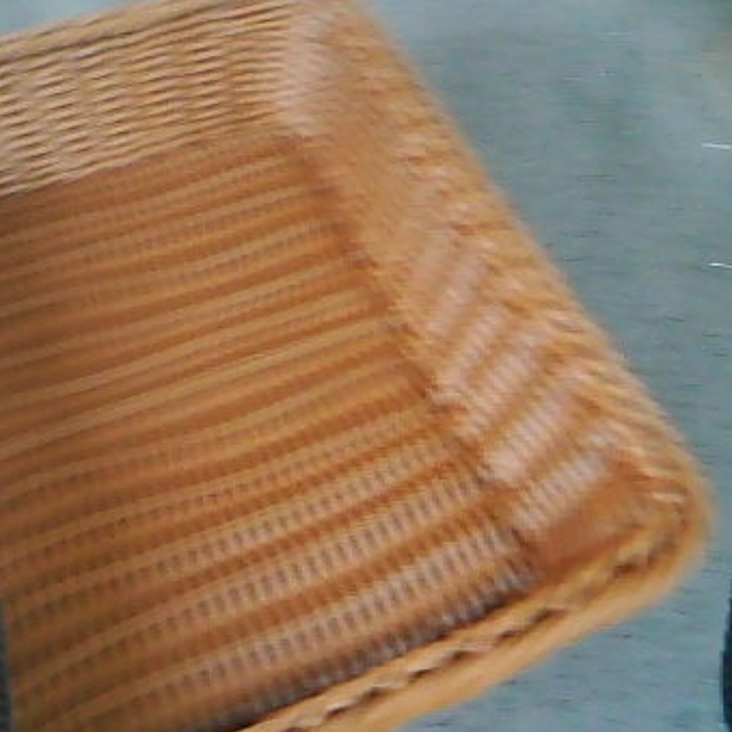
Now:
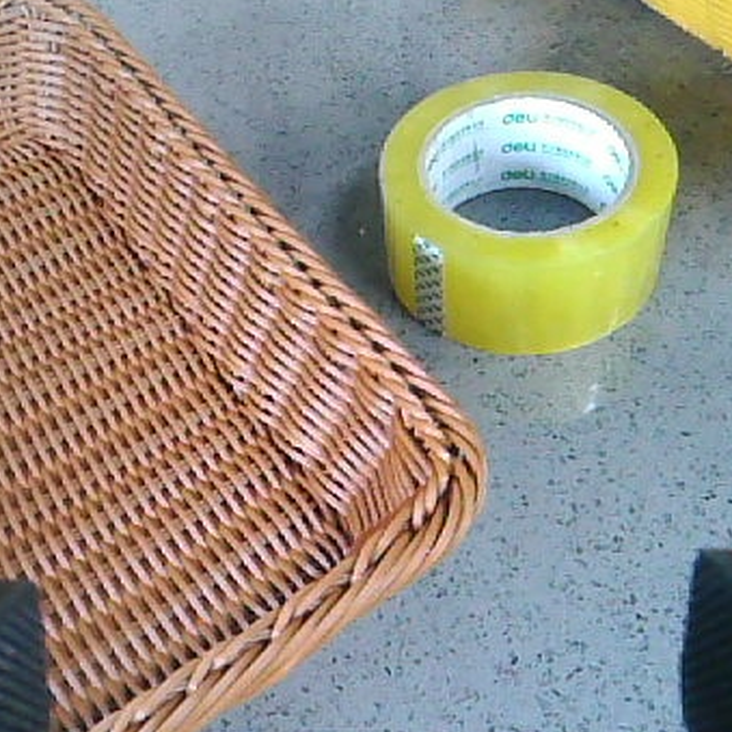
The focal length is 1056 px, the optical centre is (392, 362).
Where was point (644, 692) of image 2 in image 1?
out of view
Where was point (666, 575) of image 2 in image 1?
out of view
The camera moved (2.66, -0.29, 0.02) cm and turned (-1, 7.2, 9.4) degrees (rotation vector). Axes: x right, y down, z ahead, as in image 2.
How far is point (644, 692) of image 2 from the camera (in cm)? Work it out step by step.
Match in image 1: out of view, so can't triangulate
Depth by eye ≈ 31.5 cm
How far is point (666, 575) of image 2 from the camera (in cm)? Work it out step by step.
Match in image 1: out of view, so can't triangulate
Depth by eye ≈ 33.9 cm
